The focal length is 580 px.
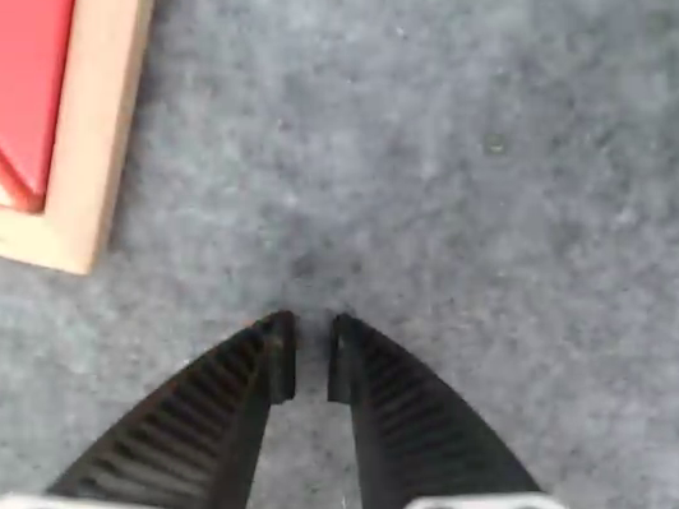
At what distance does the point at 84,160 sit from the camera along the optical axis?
10.3 centimetres

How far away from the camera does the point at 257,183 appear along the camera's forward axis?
112 millimetres

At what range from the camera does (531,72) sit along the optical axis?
0.353ft

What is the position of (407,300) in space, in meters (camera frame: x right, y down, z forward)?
(0.014, 0.010, 0.123)

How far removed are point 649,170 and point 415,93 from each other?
4.9 cm

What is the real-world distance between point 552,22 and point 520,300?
0.181 ft

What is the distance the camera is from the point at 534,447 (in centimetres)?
13.9

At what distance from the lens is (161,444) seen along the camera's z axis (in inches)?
3.45

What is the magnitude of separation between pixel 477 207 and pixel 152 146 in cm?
6.5

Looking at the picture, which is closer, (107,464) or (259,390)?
(107,464)

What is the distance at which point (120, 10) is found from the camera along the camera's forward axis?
0.095m

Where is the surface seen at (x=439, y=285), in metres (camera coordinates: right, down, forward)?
(0.021, 0.006, 0.122)

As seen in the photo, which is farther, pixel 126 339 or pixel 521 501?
pixel 126 339

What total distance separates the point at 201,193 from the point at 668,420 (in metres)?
0.117

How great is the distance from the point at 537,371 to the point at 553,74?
0.064 metres

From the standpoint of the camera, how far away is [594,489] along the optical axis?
14.4 centimetres

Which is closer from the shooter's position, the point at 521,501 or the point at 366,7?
the point at 521,501

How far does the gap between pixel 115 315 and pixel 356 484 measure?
0.219ft

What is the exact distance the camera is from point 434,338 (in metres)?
0.126

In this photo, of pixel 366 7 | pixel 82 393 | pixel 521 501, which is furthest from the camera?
pixel 82 393

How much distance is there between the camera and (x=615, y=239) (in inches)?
4.76

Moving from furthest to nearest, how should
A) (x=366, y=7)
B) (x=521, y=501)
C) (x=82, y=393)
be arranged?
(x=82, y=393) → (x=366, y=7) → (x=521, y=501)

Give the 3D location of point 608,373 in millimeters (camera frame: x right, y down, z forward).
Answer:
(59, 26, 133)
